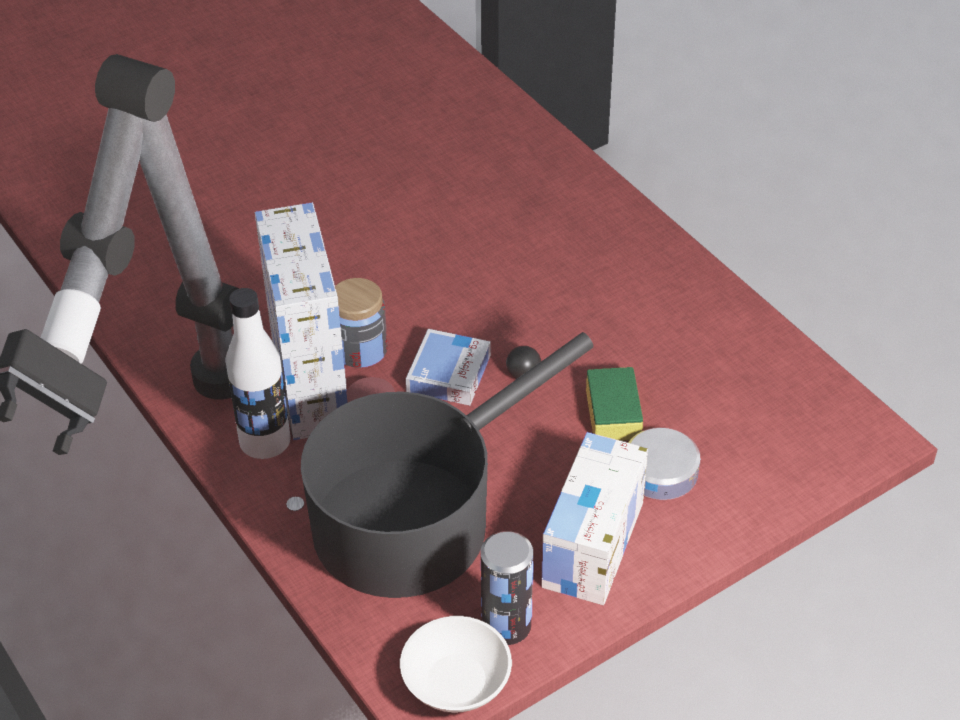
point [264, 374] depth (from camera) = 1.89 m.
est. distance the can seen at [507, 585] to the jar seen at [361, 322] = 0.44 m.
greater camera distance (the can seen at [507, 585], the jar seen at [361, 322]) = The jar.
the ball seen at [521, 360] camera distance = 2.04 m.
